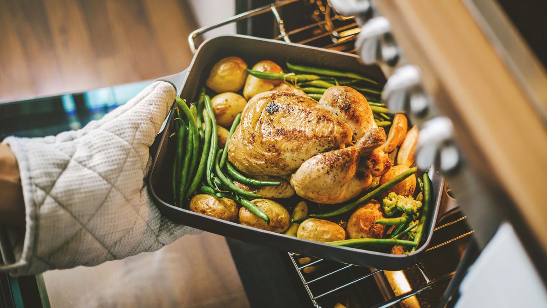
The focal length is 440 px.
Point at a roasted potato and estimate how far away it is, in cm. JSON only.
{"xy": [270, 190], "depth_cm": 52.3}
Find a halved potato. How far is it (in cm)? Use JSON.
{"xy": [271, 213], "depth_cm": 50.6}
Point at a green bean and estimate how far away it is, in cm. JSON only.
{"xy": [366, 196], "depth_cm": 51.8}
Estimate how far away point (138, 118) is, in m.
0.49
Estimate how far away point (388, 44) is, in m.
0.31
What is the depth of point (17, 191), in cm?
41.7
